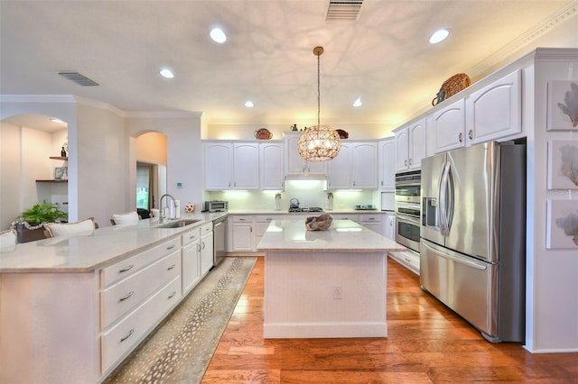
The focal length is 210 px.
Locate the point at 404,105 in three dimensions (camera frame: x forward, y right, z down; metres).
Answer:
(3.98, 2.16, -1.64)

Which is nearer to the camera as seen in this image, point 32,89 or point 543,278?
point 543,278

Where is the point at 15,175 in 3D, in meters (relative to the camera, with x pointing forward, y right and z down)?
(3.97, -5.12, -0.31)

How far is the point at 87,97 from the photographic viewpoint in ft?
12.1

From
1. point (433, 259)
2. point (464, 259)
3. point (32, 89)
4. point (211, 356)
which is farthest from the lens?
point (32, 89)

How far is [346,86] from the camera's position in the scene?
3.22 meters

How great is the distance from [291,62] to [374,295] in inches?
108

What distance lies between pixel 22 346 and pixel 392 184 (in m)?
4.85

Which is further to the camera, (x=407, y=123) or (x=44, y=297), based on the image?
(x=407, y=123)

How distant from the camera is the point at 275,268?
6.34ft

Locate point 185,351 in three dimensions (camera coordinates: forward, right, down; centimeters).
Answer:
(180, -88, 135)

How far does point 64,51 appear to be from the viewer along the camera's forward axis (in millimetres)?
2438

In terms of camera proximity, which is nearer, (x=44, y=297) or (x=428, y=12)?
(x=44, y=297)

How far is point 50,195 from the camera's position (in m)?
4.45

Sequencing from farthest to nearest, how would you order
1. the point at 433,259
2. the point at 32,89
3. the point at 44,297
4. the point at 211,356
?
the point at 32,89
the point at 433,259
the point at 211,356
the point at 44,297

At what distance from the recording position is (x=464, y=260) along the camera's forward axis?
6.83 ft

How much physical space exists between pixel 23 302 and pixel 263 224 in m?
3.28

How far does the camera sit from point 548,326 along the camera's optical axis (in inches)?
69.3

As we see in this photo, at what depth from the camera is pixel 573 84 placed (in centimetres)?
171

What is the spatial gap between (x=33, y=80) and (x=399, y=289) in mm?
5981

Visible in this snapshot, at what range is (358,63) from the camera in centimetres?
264

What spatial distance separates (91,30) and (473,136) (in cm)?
403

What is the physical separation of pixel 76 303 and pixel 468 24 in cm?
393
